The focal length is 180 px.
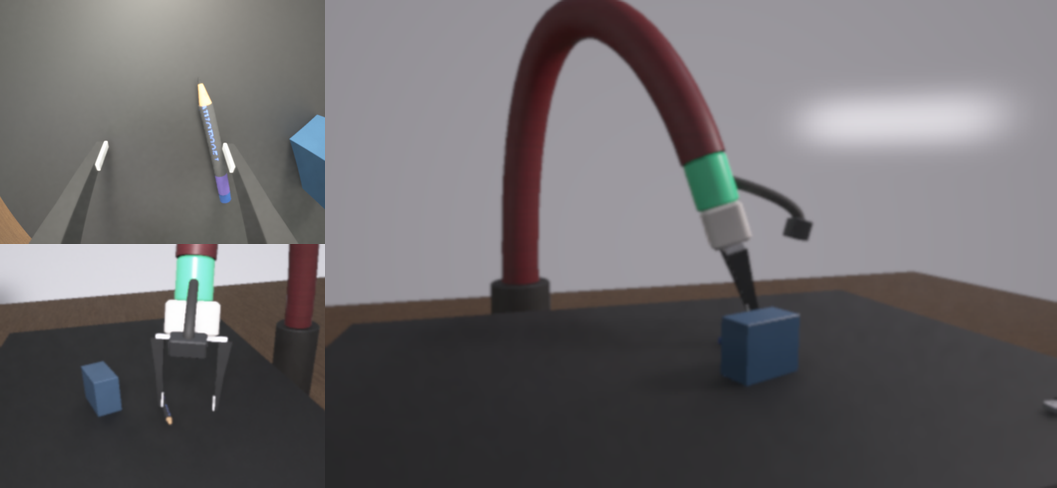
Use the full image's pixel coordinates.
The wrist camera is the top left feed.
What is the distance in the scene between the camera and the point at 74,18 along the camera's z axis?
3.68 inches

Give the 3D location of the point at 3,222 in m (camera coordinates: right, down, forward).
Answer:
(-1.748, 1.073, 1.254)

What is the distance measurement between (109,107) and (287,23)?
0.444 feet

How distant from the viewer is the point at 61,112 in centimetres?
10.9

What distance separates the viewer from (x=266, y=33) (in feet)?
0.321

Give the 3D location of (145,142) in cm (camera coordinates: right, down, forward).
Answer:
(-1.1, 1.3, 11.6)

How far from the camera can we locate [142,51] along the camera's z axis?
0.101 m

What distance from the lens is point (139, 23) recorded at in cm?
9.6

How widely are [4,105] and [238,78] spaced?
6.76 inches

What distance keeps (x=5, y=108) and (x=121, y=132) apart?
0.098 m

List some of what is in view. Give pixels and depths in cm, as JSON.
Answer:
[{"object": "pen", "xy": [213, 143], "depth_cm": 10.8}]

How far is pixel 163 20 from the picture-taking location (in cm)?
9.6

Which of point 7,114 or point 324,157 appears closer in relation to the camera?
point 324,157

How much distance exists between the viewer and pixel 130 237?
13.9 cm

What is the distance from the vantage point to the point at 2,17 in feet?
0.287

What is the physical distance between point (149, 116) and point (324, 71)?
0.145m
